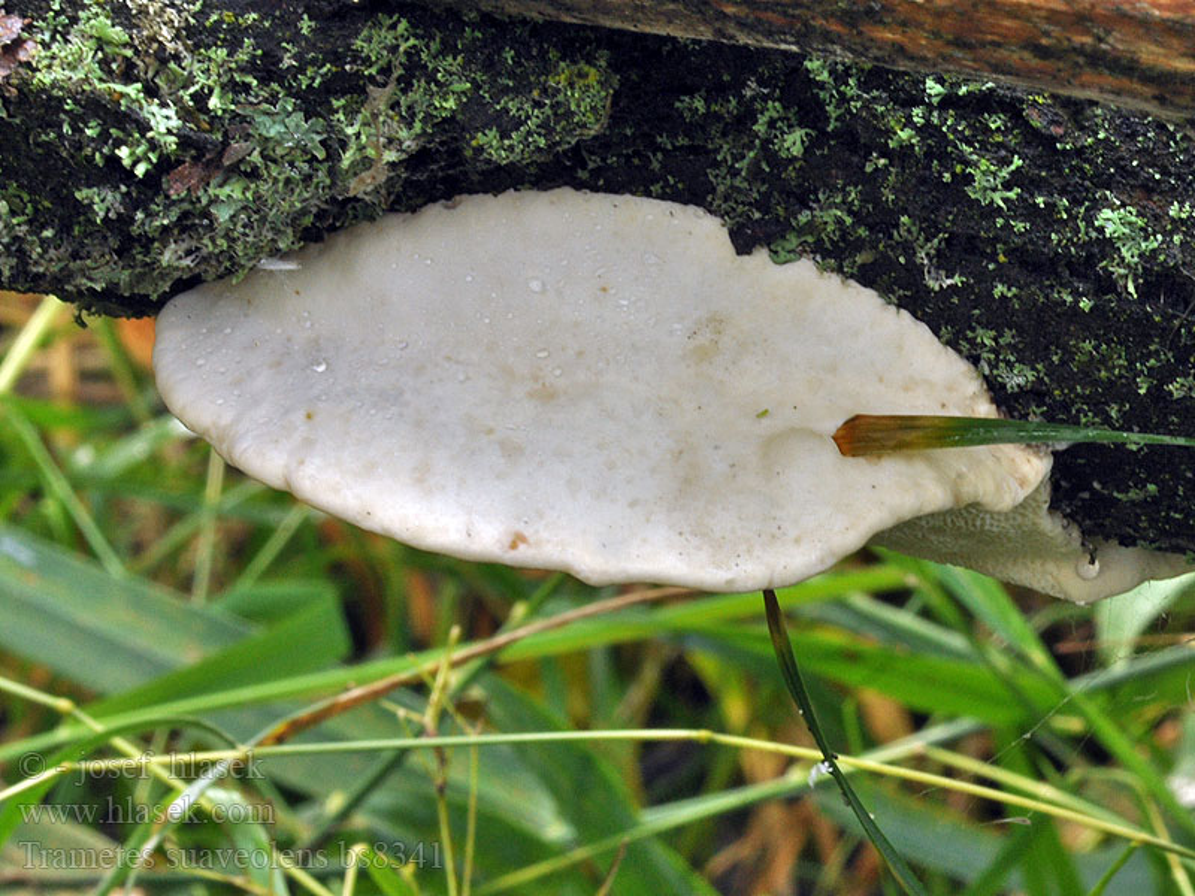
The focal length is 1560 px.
- The fungus cap at (x=580, y=393), length end to end? Roughly is fine. Say it as you would aloud.
- Ten centimetres
